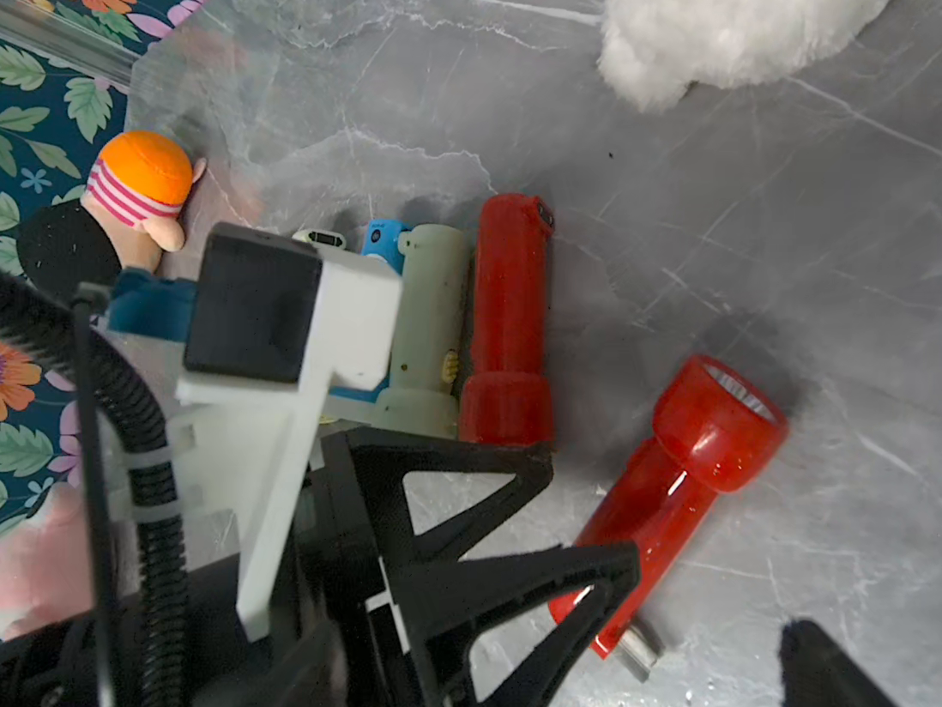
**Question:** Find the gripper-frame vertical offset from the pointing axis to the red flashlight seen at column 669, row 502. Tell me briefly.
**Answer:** Move the gripper 68 millimetres down.

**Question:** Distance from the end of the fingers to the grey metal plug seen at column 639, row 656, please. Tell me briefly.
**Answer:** Close to 178 millimetres.

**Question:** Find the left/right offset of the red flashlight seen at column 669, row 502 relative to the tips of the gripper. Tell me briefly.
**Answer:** From here, 45 millimetres to the right.

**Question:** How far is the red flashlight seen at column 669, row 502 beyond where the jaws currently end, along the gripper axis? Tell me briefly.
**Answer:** Close to 108 millimetres.

